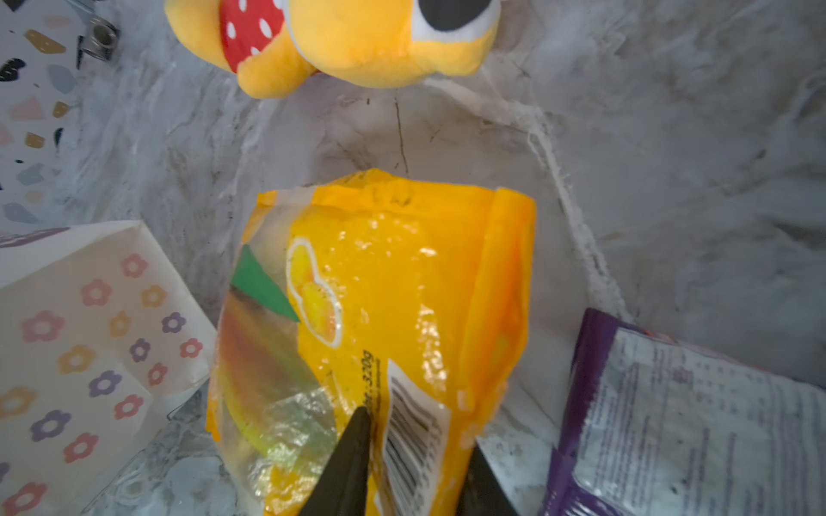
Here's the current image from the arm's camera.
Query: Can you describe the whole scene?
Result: A yellow packet with a barcode lies on a grey marbled surface, with dark gripper tips in front of it at the bottom of the view. Around it are a yellow plush toy at the top, a white flower-printed item on the left, and a purple-edged packet on the right. Part of a white item with a multicoloured pattern shows in the top left corner.
Query: sideways offset the red dotted dress located at column 250, row 28 vs gripper
A rough figure will do. Tell me briefly.
Result: Close to 0.09 metres left.
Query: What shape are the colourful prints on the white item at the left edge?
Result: The prints are shaped like flowers.
Query: To aim straight at the red dotted dress located at column 250, row 28, how far up or down in the gripper frame should the gripper travel? A rough figure will do. Tell me briefly.
Result: It's 0.13 metres up.
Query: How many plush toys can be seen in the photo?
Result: There is one plush toy.
